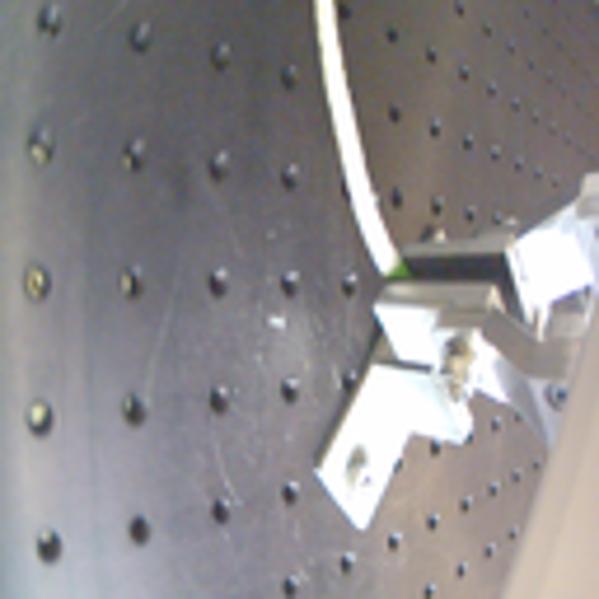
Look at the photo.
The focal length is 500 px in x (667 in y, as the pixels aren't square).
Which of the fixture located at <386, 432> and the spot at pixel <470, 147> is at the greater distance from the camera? spot at pixel <470, 147>
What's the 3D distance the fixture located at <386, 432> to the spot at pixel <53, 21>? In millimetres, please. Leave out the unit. 143
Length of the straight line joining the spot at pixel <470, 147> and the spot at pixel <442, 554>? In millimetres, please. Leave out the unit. 137
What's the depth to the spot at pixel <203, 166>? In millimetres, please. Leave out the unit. 134
